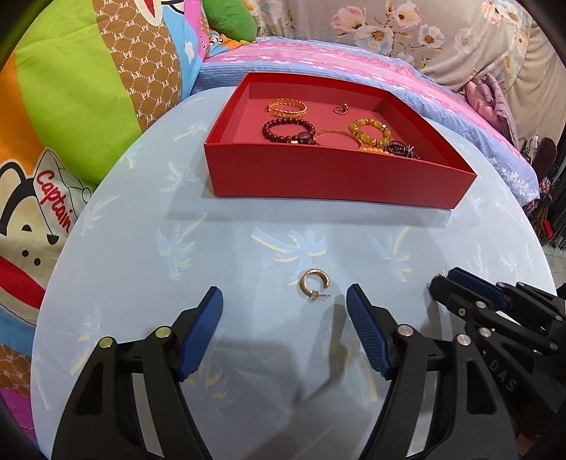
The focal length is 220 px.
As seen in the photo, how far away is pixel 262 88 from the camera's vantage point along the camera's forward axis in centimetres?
29.5

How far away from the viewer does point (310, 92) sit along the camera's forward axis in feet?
0.987

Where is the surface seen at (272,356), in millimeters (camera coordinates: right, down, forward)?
(-6, 69, 104)

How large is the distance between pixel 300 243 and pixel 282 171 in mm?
51

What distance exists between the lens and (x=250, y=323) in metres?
0.115

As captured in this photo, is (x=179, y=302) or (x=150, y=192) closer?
(x=179, y=302)

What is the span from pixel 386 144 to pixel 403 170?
0.121 metres

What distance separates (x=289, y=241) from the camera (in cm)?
15.0

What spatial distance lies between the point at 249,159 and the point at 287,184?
0.036 meters

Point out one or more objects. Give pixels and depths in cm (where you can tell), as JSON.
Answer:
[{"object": "round table", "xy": [142, 269], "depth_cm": 12.6}, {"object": "red tray", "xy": [329, 177], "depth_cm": 15.3}, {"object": "colourful cartoon monkey cushion", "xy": [71, 106]}]

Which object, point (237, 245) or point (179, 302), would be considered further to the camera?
point (237, 245)

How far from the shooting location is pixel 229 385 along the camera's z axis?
9.2 cm

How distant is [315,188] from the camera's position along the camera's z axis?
0.533 ft

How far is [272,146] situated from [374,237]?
0.100 m

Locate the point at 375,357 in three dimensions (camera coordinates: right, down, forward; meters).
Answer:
(0.038, 0.052, 0.072)

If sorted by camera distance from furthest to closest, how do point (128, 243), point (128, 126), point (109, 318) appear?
point (128, 126) → point (128, 243) → point (109, 318)

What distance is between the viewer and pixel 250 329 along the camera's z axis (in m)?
0.113

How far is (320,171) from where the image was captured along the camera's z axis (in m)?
0.148
